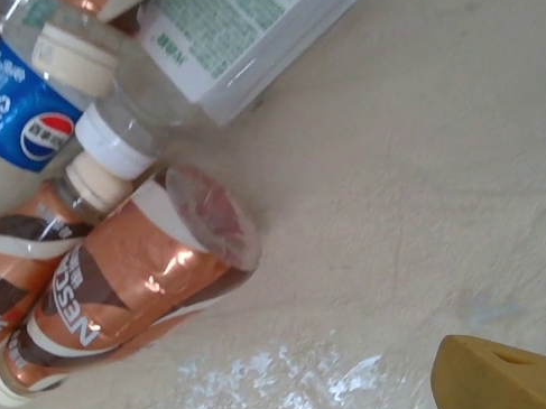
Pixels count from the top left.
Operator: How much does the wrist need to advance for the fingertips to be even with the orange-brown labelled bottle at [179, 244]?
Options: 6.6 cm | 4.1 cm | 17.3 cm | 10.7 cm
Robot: 6.6 cm
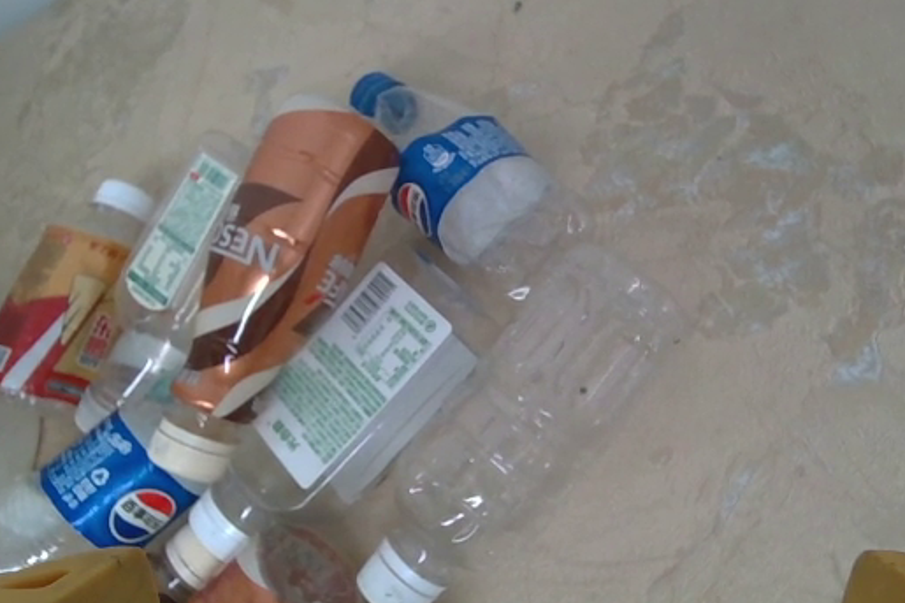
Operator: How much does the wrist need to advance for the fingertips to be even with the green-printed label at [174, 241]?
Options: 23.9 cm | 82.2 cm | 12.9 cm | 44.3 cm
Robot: 23.9 cm
